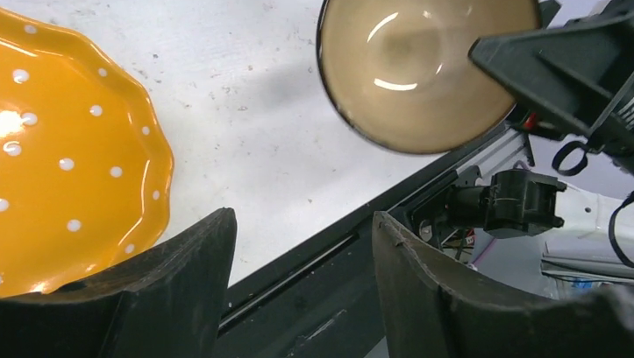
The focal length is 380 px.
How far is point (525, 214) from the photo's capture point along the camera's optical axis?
0.460m

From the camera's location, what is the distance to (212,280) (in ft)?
0.384

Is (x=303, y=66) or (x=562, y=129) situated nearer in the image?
(x=562, y=129)

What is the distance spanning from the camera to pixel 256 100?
39.1 cm

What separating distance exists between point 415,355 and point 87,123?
0.258m

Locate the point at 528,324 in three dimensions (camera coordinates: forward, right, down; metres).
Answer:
(0.044, 0.024, 0.017)

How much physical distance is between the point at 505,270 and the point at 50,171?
27.58 inches

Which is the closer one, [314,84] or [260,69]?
[260,69]

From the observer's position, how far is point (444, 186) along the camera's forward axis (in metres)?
0.577

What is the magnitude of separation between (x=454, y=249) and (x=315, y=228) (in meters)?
0.279

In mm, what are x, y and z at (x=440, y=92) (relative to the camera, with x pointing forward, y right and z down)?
(241, 79, -55)

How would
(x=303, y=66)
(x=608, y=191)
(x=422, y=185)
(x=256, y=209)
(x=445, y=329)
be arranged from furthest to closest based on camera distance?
(x=608, y=191) → (x=422, y=185) → (x=303, y=66) → (x=256, y=209) → (x=445, y=329)

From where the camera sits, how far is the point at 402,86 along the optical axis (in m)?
0.248

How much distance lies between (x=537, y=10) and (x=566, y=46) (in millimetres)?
26

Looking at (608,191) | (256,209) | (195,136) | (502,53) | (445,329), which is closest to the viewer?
(445,329)

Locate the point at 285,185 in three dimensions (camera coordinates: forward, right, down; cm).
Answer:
(40.8, -3.4, 0.6)

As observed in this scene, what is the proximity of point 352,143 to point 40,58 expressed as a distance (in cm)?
32.4

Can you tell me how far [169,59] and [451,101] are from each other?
0.247 m

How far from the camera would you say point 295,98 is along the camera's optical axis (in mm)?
422

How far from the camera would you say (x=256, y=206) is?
0.385 meters

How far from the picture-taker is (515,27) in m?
0.218

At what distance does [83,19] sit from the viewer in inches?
11.73

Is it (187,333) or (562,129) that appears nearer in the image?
(187,333)
